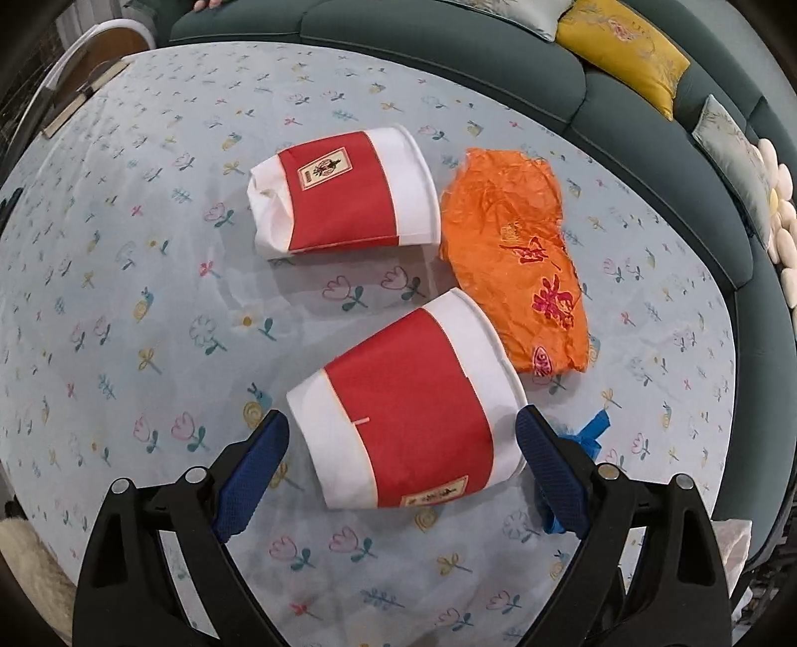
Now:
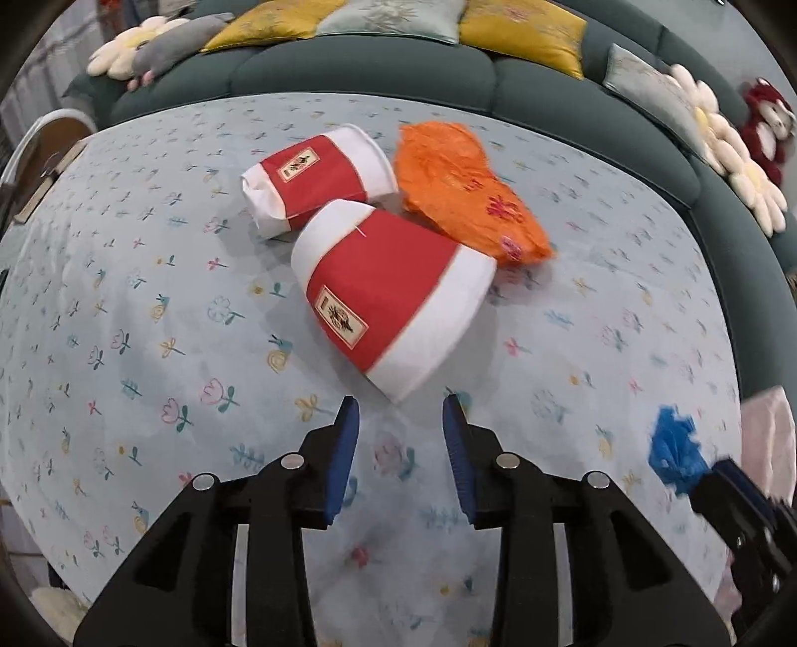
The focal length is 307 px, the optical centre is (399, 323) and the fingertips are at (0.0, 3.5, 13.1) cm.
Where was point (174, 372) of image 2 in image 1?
[148, 388]
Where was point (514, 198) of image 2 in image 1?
[573, 283]
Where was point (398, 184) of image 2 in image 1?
[442, 229]
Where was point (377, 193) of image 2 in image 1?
[412, 241]
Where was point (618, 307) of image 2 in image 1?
[634, 429]
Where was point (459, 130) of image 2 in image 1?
[541, 172]
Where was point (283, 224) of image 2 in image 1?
[285, 254]
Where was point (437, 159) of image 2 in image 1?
[501, 203]
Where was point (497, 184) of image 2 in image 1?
[561, 256]
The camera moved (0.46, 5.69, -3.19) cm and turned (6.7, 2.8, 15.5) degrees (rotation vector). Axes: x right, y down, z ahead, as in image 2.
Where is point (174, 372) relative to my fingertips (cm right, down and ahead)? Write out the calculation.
Same point in image 1: (148, 388)
Lens distortion: too large to triangulate
Depth ≈ 14.1 cm
Right of the camera ≈ -13.0 cm
Down from the camera ≈ 2.8 cm
Offset = (right, down, depth) - fingertips = (-13.0, 2.8, 14.1) - (0.0, 3.5, 13.1) = (-13.0, -0.7, 1.0) cm
Would closing now pinch that exact spot? no
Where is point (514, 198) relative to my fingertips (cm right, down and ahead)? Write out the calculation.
Same point in image 1: (573, 283)
Lens distortion: large, but it mostly cancels out here
With the camera's turn undone = (573, 283) rotated by (-6.7, -2.8, -15.5) degrees = (540, 278)
Parallax in y = 278 - 198 = 80 px
Pixels from centre = 278 - 323 = -45 px
Depth = (focal length · move down - pixels from centre · move ahead) / parallax = (307 · 5.69 - (-45) · (-3.19)) / 80 = (1746.83 - 143.55) / 80 = 1603.28 / 80 = 20.0 cm
Right of the camera ≈ 8.4 cm
Down from the camera ≈ -9.1 cm
Offset = (right, down, depth) - fingertips = (8.4, -9.1, 20.0) - (0.0, 3.5, 13.1) = (8.4, -12.6, 6.9) cm
Would closing now pinch that exact spot? no
